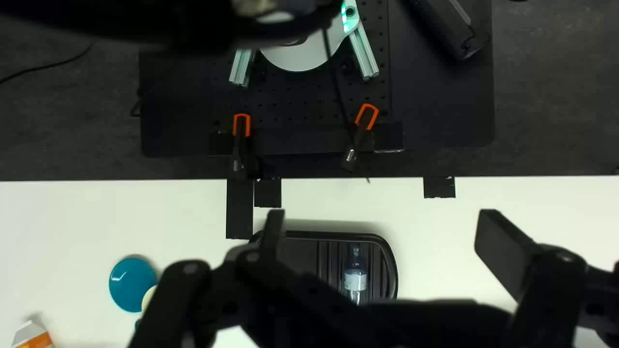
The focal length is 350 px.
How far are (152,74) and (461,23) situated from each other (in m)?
0.524

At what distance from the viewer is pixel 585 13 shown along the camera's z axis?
1.208 metres

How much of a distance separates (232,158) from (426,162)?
34.58 inches

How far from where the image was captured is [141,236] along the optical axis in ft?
2.192

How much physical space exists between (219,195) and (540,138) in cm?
114.8

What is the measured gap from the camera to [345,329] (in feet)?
0.245

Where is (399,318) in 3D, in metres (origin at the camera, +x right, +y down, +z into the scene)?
(0.022, 0.035, 0.087)

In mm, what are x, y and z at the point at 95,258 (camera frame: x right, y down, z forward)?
(-413, 162, 682)

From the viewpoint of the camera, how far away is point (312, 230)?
61.7 centimetres

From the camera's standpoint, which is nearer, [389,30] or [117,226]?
[389,30]

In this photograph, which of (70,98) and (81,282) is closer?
(81,282)

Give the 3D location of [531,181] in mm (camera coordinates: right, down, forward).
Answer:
(345, 12, 556)

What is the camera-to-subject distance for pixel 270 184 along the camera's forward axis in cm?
63.0

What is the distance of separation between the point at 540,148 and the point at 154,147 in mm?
1241

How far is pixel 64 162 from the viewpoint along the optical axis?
161.0 cm

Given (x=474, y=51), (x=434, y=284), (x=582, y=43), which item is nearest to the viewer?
(x=474, y=51)

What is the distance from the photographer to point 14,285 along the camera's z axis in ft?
2.320

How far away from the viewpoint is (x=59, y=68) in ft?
5.278

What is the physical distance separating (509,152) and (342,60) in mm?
943

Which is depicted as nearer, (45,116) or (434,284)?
(434,284)

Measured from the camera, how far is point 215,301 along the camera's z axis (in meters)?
0.111

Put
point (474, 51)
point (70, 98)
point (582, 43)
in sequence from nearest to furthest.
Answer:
point (474, 51) < point (582, 43) < point (70, 98)

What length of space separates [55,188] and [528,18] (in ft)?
4.854
